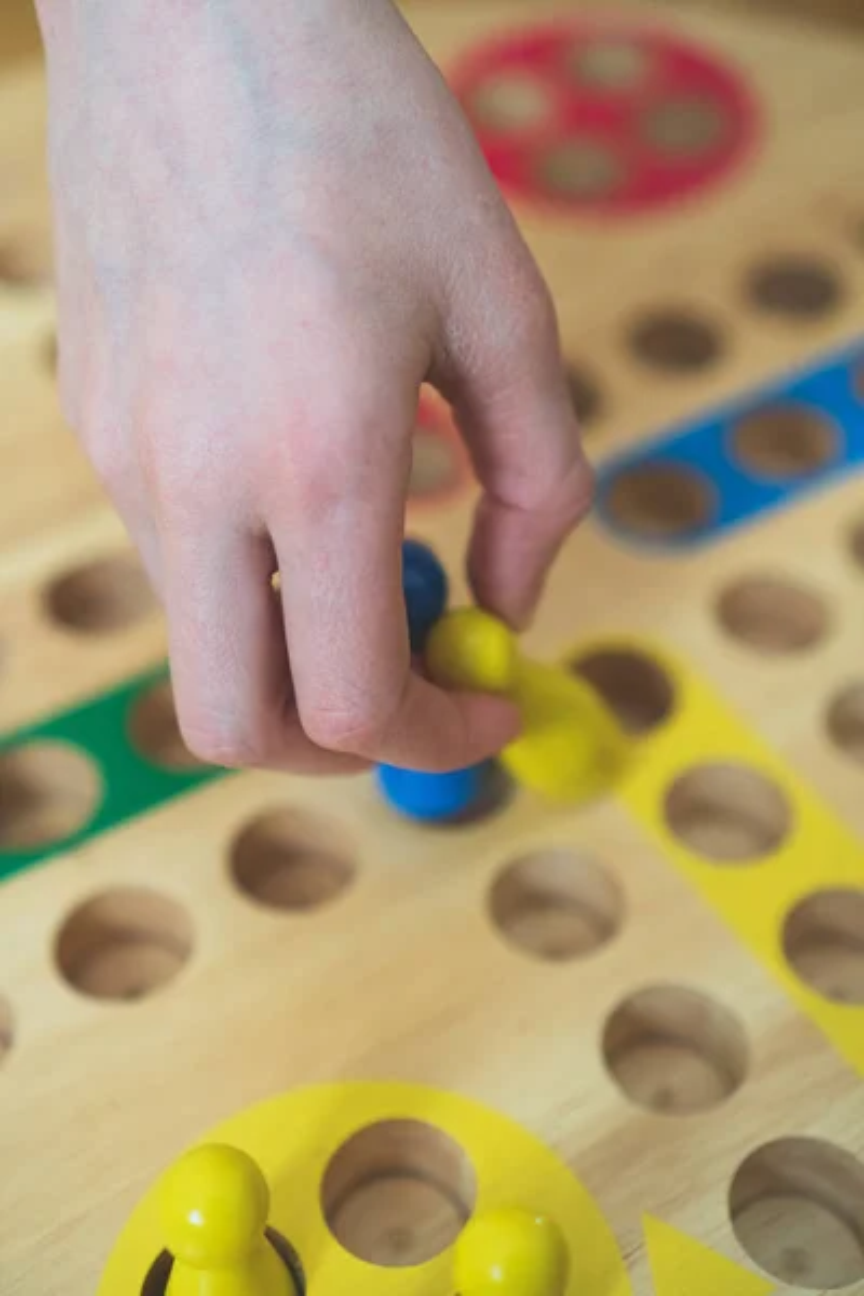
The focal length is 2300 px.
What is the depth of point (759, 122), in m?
0.509
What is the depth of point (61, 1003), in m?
0.352
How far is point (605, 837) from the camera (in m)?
0.373
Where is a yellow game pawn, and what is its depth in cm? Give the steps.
Location: (543, 703)
Edges: (441, 618), (608, 785)
Span in pixels = √((608 − 441)² + (785 − 618)²) = 236 px
Real span ≈ 3.8 cm
Depth = focal length × real span / span in pixels = 2300 × 3.8 / 236 = 37.0 cm
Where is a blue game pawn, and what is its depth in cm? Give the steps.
Location: (433, 791)
Edges: (381, 791), (484, 791)
Span in pixels = 484 − 381 = 103 px
Real span ≈ 1.7 cm
Depth = focal length × real span / span in pixels = 2300 × 1.7 / 103 = 38.0 cm
